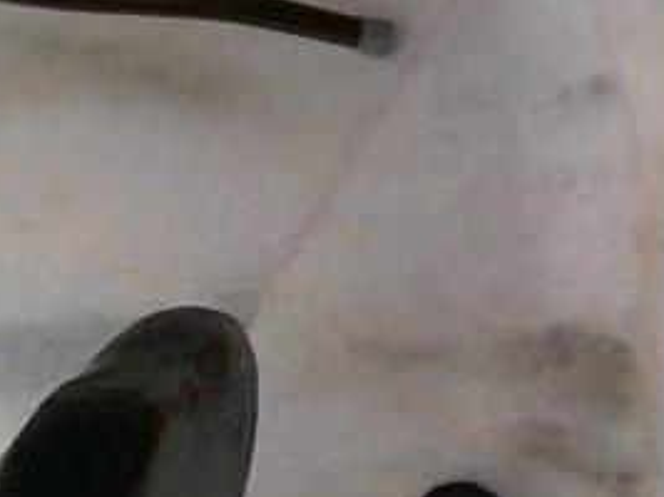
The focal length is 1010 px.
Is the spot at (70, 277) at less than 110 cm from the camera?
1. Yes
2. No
1
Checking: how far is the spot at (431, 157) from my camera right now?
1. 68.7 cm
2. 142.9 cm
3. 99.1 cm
1
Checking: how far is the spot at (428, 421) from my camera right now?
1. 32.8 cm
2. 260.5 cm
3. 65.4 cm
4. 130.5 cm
3
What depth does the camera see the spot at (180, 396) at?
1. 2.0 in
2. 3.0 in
2
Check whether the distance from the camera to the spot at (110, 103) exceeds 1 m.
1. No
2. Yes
1
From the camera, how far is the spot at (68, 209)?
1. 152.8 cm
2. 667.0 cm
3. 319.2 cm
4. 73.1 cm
4
